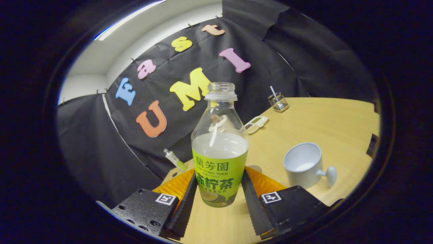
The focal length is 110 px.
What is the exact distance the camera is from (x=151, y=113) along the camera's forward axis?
80.6cm

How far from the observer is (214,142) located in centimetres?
9.2

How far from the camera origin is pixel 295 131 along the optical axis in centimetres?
33.5

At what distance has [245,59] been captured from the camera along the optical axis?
2.457 ft

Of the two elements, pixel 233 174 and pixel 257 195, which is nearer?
pixel 257 195

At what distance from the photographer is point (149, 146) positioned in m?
0.807

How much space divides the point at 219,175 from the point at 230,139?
0.134 ft

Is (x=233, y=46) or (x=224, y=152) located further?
(x=233, y=46)

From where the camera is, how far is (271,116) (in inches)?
25.97

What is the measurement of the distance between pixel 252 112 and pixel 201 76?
51.7cm

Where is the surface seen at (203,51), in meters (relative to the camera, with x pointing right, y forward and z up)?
(-0.140, 0.747, 0.737)

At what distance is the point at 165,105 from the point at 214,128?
0.858m

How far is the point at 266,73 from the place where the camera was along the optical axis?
76.4 centimetres

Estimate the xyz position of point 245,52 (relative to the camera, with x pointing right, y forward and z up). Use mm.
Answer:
(226, 735, 733)

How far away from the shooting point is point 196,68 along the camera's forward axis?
0.775 m

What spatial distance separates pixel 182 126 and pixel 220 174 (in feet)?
2.588
